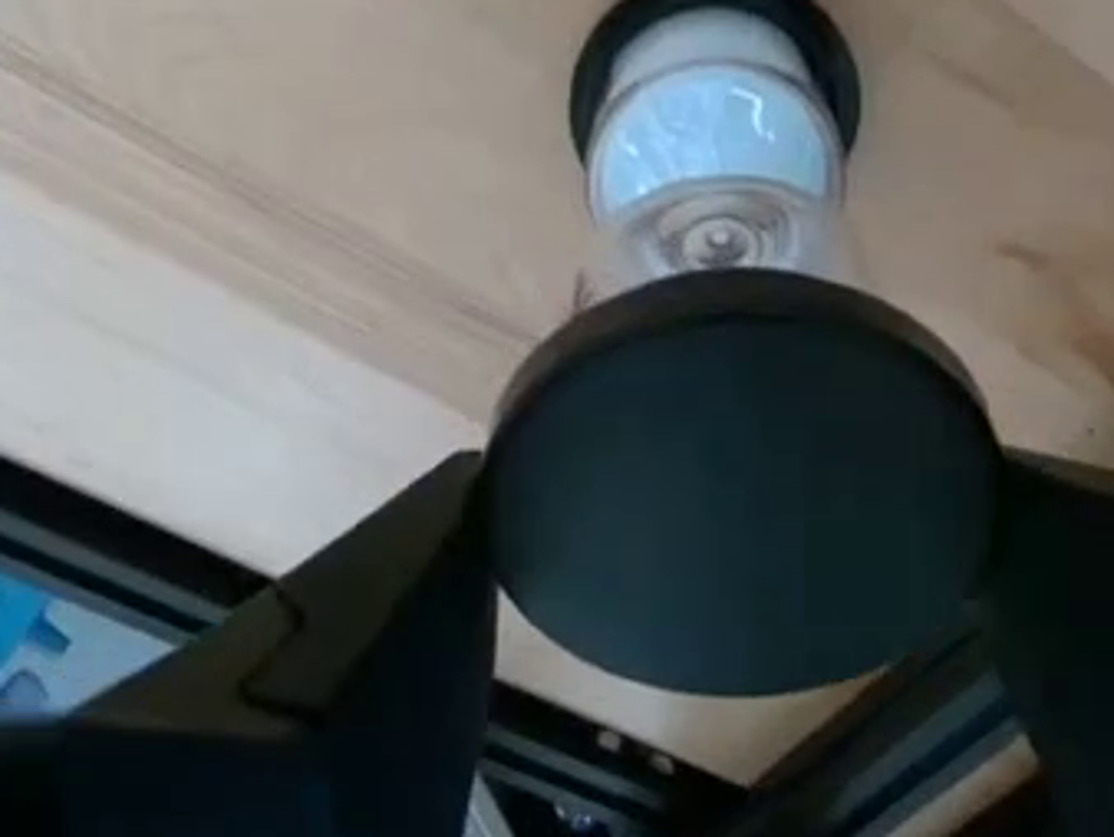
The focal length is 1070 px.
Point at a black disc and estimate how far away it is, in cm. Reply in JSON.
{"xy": [746, 466], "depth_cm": 9.0}
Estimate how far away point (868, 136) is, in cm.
17.9
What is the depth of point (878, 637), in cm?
9.7
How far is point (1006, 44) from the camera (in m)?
0.17
